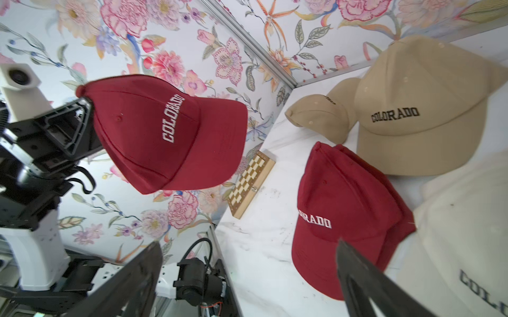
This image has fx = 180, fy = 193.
Input: Does nudging the brim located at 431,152 toward the left edge of the picture mean closing in on the collapsed tan cap located at 325,113 sideways?
Output: yes
Input: In the camera image, is it false that the brim isn't on the collapsed tan cap located at 325,113's right?
Output: yes
Input: If the photo were a map with north at the top, would the brim be south of the red cap located at 348,206?
Output: no
Input: On a centred gripper, which side is a bumper pad against the red cap located at 348,206 least needed, left or right?
Output: left
Input: Measuring distance in pixels from the image's bottom edge, which of the brim or the red cap located at 348,206 is farther?
Output: the brim
